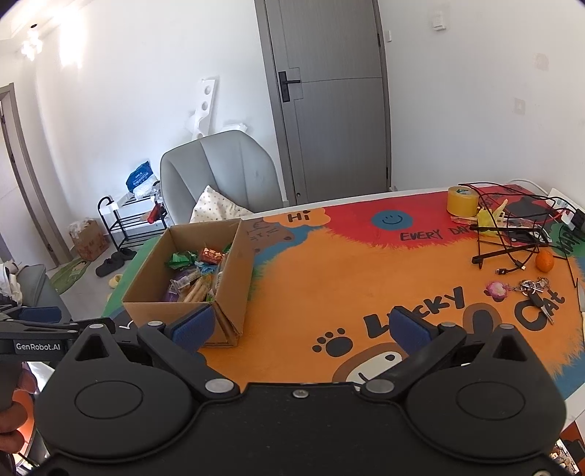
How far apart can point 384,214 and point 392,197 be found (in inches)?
3.65

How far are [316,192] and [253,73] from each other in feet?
3.471

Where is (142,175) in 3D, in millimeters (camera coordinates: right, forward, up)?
(-1259, 1872, 522)

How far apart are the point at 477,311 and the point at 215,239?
0.461 metres

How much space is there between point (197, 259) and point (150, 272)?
0.101 metres

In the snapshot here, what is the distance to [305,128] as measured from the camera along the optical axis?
6.245 ft

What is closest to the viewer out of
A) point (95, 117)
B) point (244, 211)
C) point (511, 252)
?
point (511, 252)

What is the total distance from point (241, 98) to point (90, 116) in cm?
136.4

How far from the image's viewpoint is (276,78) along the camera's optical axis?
5.512 ft

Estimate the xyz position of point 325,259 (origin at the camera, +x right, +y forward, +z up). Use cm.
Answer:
(4.7, 50.6, -3.3)

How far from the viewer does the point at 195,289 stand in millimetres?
383

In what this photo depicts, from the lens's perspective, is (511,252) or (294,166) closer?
(511,252)

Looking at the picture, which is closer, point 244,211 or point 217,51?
point 244,211

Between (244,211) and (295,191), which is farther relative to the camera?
(295,191)

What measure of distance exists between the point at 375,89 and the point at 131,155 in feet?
6.568

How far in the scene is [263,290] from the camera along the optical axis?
1.505 ft

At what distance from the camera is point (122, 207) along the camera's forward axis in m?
2.032

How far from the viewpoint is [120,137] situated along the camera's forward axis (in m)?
1.773

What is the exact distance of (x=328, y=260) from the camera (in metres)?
0.502

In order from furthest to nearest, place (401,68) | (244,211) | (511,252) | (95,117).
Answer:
1. (95,117)
2. (401,68)
3. (244,211)
4. (511,252)

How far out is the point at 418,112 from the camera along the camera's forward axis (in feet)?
4.571

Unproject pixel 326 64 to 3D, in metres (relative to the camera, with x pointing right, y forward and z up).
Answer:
(0.183, 1.646, 1.260)

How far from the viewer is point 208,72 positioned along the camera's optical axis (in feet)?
5.272
